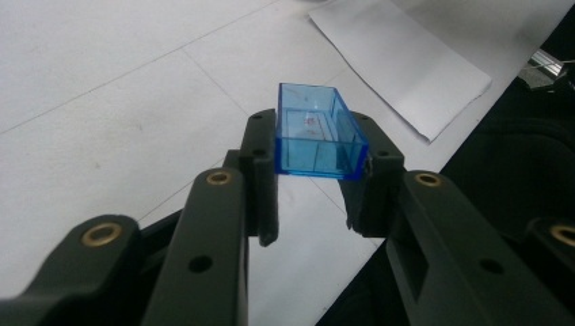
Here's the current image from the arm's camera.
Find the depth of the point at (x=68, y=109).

Its depth is about 0.183m.

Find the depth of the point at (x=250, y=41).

Its depth is about 0.237m.

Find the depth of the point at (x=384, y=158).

Its depth is about 0.086m.

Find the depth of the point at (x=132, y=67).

Its depth is about 0.205m.

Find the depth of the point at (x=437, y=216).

Its depth is about 0.067m.

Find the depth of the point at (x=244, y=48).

Its depth is about 0.232m.

